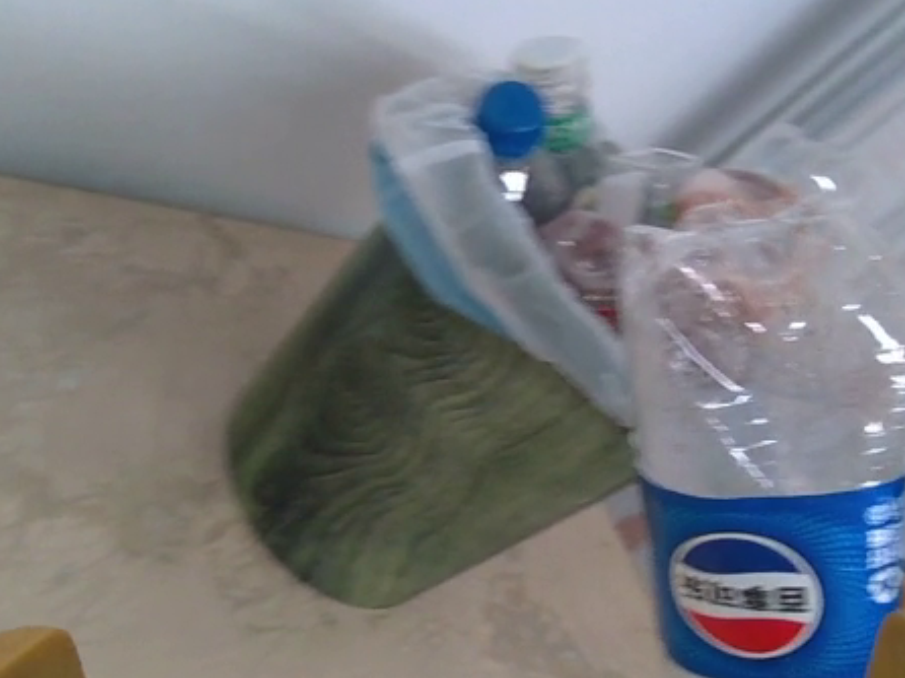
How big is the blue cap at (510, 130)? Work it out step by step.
Physical size ≈ 3.5 cm
Edges: (510, 82), (510, 159)
Apparent size = 159 - 82 = 77 px
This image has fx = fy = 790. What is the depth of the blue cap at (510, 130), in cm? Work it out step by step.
Distance from the camera = focal length * physical size / apparent size = 790 * 3.5 / 77 = 35.9 cm
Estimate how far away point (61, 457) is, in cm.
42.4
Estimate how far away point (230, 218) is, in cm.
63.7
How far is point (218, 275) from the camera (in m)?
0.589
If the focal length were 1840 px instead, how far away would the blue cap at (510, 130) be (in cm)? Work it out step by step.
Distance from the camera = focal length * physical size / apparent size = 1840 * 3.5 / 77 = 83.6 cm
